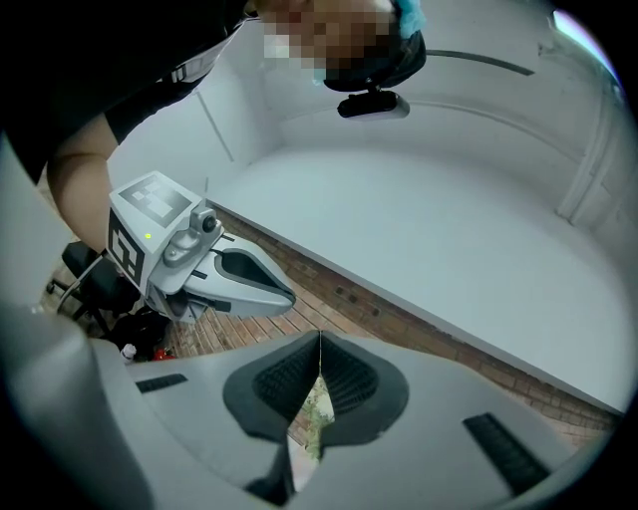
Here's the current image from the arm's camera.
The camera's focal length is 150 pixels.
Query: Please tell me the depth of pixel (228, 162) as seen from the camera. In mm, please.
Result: Around 1937 millimeters.
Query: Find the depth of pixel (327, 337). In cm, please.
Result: Around 9.8 centimeters.
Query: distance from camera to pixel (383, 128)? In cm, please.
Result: Around 133.0 centimeters.
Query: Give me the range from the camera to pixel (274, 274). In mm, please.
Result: Around 165 millimeters.
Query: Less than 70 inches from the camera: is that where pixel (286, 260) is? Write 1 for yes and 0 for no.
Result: 1
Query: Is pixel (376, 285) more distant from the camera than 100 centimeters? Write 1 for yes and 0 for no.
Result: 0
